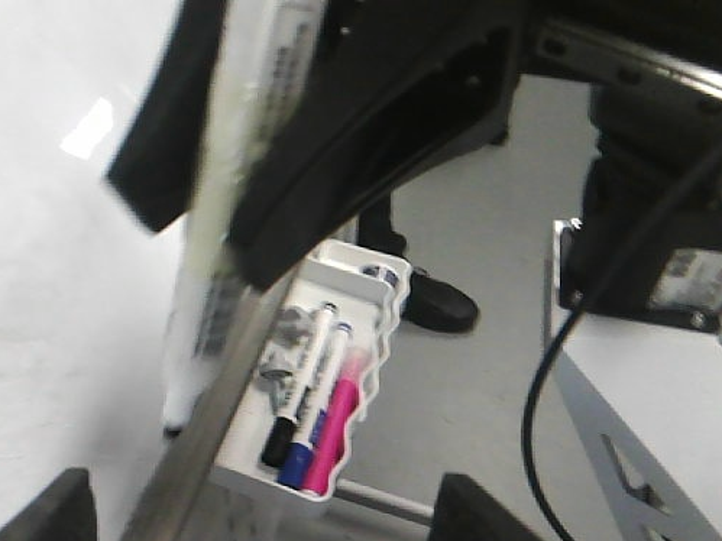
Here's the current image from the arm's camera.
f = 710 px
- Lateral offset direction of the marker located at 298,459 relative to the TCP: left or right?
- To grasp the marker located at 298,459, the jaws have to slide right.
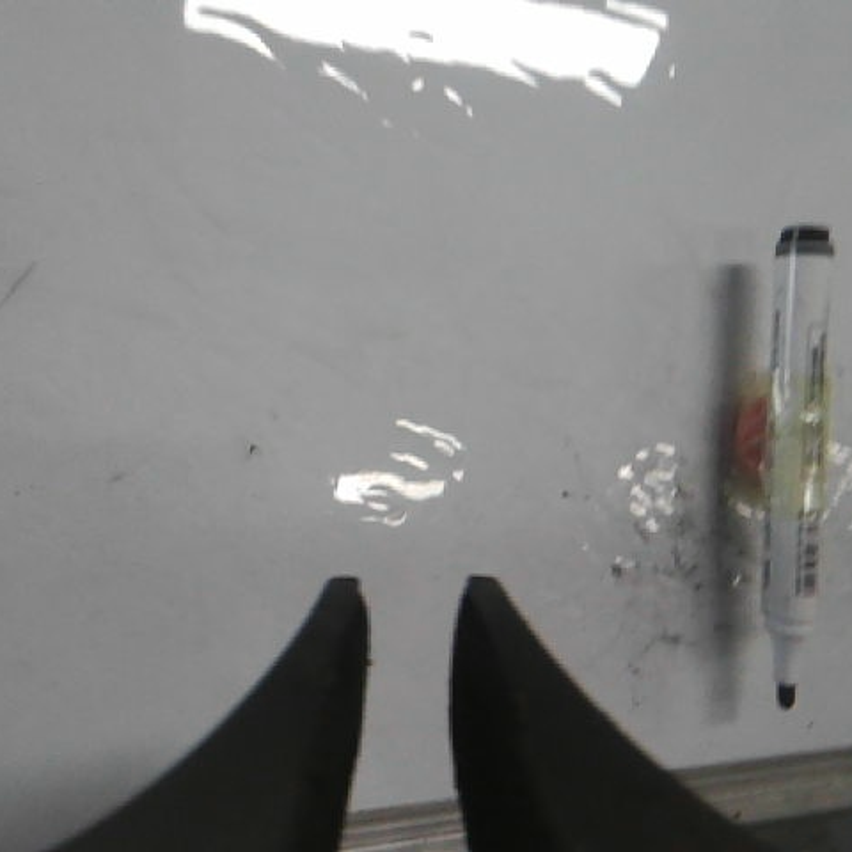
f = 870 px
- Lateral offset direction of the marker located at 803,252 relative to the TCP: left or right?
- To grasp the marker located at 803,252, the jaws have to slide right.
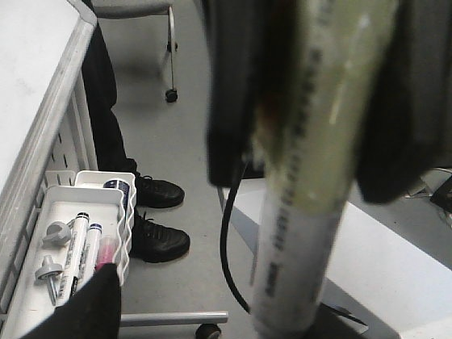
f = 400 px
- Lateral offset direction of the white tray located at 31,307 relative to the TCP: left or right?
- To grasp the white tray located at 31,307, the jaws have to slide left.
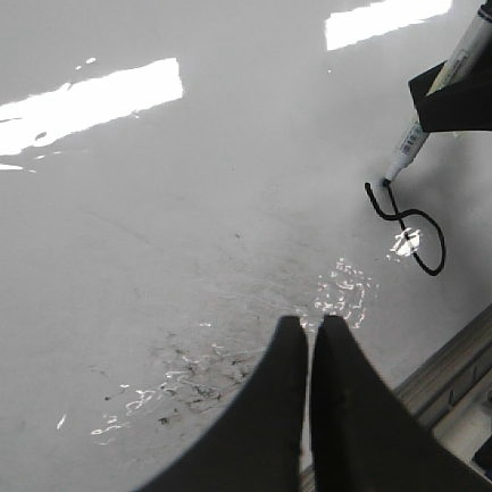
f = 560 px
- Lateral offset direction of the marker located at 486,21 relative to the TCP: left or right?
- To grasp the marker located at 486,21, the jaws have to slide right.
